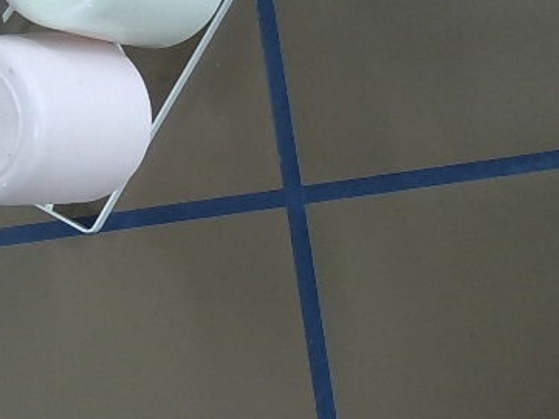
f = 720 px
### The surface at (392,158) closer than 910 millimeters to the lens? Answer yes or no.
Yes.

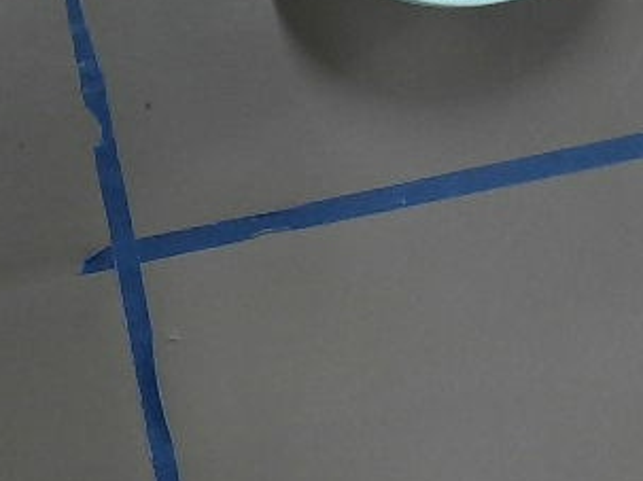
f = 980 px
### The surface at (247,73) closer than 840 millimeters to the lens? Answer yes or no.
Yes.

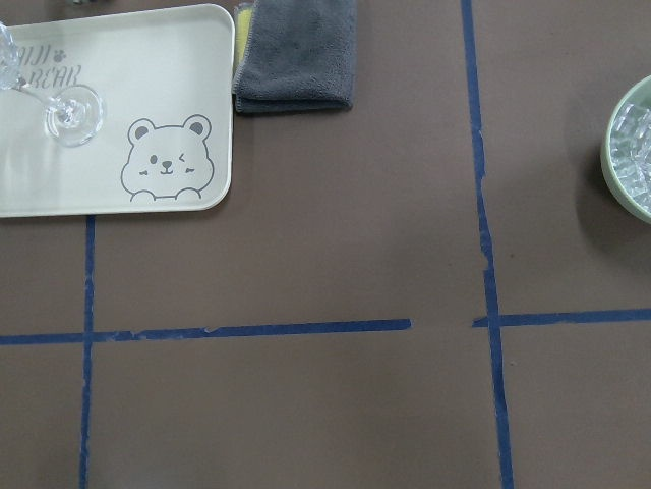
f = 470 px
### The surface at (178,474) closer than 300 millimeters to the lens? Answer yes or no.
No.

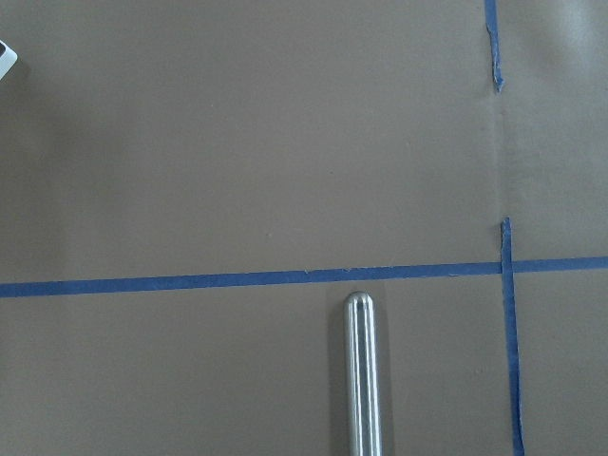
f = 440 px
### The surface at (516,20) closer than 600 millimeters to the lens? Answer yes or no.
Yes.

